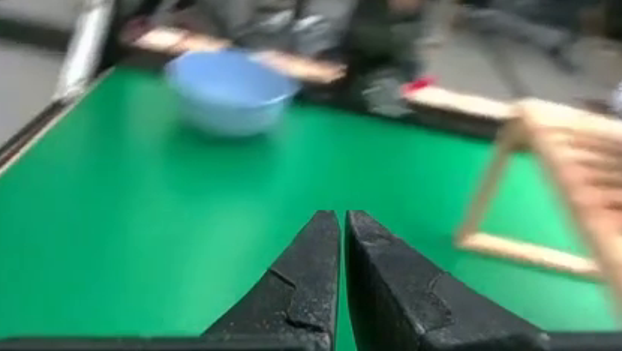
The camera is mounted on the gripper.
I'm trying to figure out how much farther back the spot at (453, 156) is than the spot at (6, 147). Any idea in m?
0.185 metres

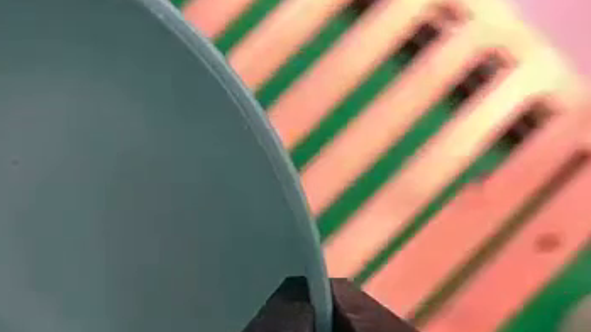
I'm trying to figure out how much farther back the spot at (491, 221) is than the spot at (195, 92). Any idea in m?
0.124 metres

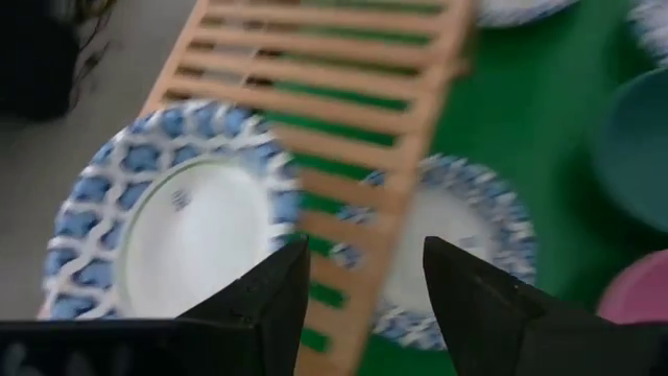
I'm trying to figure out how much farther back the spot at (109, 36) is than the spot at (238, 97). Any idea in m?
1.723 metres

